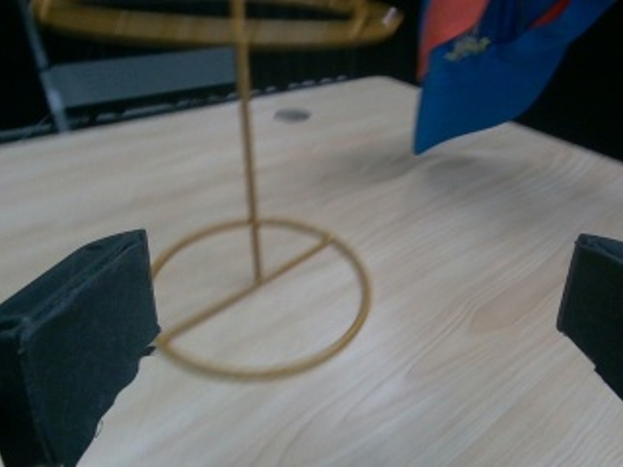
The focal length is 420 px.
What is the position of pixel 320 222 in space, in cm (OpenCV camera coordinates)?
(0.8, -0.9, 37.3)

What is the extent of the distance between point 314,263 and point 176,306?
105 millimetres

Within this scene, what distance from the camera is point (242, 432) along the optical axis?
8.49 inches

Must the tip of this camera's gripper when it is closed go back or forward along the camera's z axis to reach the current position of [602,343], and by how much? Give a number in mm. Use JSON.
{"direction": "back", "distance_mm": 32}

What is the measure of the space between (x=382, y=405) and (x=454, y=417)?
0.127ft

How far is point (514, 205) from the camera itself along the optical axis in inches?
16.10

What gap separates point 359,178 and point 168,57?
1.543 m

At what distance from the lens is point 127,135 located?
1.699 feet

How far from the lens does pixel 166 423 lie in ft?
0.717

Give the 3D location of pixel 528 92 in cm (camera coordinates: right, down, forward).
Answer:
(21.1, -13.7, 40.6)

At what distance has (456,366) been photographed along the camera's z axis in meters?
0.252

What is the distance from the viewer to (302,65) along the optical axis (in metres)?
2.553

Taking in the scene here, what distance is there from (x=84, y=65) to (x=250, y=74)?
1.050 meters

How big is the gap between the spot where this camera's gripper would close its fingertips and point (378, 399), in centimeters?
14.8

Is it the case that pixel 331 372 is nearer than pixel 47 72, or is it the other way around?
pixel 331 372

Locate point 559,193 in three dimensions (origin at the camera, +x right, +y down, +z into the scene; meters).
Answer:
(0.257, -0.041, 0.431)

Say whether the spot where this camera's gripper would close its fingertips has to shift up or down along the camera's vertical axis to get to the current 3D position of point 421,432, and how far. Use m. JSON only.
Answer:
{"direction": "down", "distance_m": 0.096}

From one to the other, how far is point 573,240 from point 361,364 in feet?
0.784

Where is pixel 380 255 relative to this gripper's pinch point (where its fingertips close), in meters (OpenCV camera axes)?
(0.044, 0.010, 0.225)

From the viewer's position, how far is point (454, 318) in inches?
11.22

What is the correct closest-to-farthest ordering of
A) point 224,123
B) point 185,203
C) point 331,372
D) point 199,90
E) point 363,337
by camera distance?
point 331,372, point 363,337, point 185,203, point 224,123, point 199,90

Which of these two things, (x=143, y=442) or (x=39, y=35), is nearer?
(x=143, y=442)

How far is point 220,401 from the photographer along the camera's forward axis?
0.229 m

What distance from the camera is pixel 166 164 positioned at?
45.7cm

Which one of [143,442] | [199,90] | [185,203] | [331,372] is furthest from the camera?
[199,90]

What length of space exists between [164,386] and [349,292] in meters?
0.134

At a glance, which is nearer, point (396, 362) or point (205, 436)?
point (205, 436)
